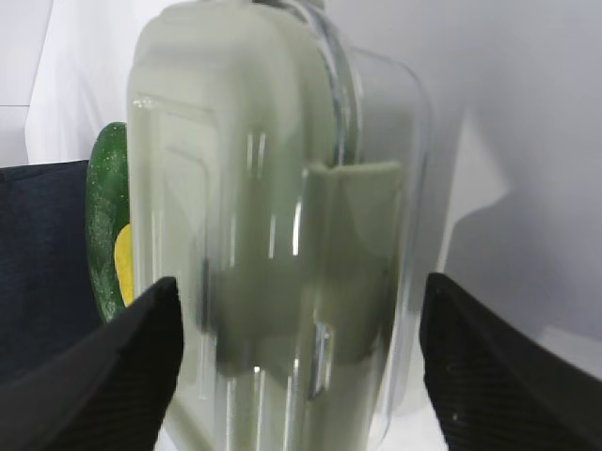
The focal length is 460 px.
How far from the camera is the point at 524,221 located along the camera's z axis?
0.11m

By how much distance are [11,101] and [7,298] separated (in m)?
0.53

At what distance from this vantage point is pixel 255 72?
3.51 inches

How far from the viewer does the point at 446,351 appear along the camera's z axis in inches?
3.96

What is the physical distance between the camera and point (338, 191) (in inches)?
3.37

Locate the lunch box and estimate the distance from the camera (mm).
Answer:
[273,234], 91 mm

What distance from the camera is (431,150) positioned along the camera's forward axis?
12.8 cm

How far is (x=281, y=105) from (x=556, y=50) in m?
0.06

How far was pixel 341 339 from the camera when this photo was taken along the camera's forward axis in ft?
0.32

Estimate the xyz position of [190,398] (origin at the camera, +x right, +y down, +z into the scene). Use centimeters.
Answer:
(-3.3, 5.6, 13.6)

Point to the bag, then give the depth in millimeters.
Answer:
[42,264], 370 millimeters

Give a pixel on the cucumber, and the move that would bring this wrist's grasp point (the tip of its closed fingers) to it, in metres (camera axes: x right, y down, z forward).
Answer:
(106, 216), offset (-0.127, -0.020, 0.181)

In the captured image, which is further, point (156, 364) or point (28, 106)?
point (28, 106)

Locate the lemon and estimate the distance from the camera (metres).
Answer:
(122, 264), 0.251 metres

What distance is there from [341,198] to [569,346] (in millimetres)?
65

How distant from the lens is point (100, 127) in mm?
418

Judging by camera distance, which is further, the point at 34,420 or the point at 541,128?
the point at 541,128

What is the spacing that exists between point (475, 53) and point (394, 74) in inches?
0.93

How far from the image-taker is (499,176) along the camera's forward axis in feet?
0.37

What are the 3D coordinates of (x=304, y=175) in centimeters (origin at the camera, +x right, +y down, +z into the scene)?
(0.0, -0.6, 8.4)

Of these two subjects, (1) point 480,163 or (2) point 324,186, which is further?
(1) point 480,163
